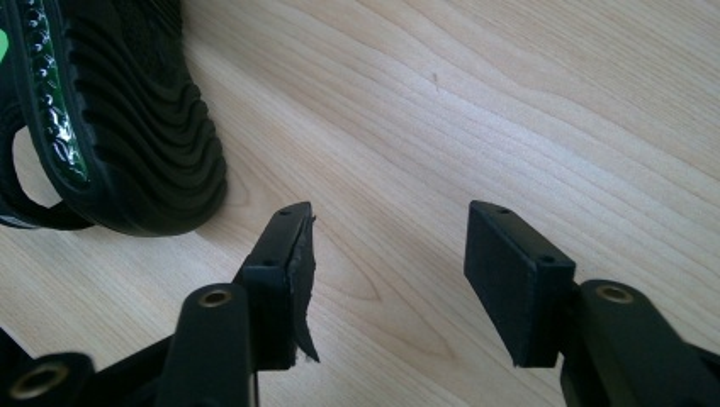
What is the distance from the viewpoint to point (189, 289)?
172mm

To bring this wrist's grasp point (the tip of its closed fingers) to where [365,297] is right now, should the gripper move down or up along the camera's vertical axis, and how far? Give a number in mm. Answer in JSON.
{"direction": "down", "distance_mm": 36}

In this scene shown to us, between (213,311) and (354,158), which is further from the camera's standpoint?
(354,158)

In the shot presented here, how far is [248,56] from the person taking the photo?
191mm

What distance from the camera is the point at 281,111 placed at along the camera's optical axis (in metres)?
0.184

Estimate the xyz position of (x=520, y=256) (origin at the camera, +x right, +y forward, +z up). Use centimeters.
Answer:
(3.3, 7.5, -1.1)

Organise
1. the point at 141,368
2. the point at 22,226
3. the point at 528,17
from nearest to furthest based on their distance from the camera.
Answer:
the point at 141,368, the point at 22,226, the point at 528,17

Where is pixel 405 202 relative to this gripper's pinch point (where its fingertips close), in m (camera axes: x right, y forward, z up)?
(0.012, 0.059, 0.007)

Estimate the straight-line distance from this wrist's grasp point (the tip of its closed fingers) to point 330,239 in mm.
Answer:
64

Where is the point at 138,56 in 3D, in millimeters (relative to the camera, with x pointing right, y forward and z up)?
(-86, 143, 57)

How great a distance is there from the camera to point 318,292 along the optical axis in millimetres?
167

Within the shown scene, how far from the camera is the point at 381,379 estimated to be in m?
0.159

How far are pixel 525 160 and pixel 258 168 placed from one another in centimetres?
12.6

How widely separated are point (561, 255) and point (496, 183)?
0.331 ft

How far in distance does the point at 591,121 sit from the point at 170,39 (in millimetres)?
199

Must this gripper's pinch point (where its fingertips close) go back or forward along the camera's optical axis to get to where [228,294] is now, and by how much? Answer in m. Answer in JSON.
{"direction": "back", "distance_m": 0.043}

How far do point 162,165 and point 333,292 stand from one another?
87mm

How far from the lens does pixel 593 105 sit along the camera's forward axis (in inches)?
6.77

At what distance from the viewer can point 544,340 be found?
0.074 metres

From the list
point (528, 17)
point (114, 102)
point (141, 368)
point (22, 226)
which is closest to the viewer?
point (141, 368)

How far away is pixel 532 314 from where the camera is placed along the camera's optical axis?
7.3 cm

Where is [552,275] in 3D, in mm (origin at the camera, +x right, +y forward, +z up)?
(37, 70, -14)

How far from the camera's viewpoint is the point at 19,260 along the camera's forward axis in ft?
0.596

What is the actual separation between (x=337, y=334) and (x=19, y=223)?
139 millimetres

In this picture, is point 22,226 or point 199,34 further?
point 199,34

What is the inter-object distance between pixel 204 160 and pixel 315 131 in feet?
0.173

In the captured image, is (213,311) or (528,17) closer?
(213,311)
